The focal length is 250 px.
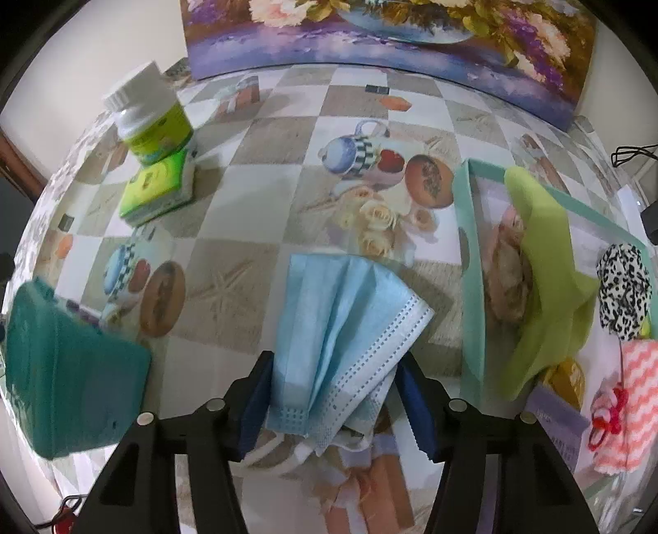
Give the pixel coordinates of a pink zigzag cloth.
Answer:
(626, 409)

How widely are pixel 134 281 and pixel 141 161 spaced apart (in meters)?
0.107

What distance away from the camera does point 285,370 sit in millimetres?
103

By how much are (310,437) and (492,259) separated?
125mm

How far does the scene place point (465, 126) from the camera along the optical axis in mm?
180

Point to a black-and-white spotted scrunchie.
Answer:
[625,296]

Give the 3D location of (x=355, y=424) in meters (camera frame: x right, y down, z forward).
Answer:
(0.010, 0.061, 0.103)

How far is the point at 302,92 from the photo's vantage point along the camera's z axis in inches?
7.95

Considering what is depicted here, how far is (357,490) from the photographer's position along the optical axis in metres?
0.103

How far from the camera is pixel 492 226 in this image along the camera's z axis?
5.60 inches

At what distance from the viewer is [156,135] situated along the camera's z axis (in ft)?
0.437

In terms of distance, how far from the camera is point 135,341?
0.130m

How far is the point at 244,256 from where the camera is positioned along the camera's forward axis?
145mm

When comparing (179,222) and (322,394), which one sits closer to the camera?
(322,394)

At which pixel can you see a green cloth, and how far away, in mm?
[547,283], 71 mm

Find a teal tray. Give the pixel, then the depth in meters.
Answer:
(469, 267), 0.121 meters

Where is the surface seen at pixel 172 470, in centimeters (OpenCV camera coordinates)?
(-5.4, 6.1, 5.6)

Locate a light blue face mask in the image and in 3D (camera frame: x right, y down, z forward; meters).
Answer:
(341, 328), at (0.003, 0.017, 0.107)

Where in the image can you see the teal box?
[69,374]

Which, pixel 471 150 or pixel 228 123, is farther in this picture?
pixel 228 123

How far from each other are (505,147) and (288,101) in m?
0.217

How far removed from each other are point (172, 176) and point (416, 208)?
0.565 feet

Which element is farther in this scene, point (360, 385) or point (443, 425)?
point (360, 385)
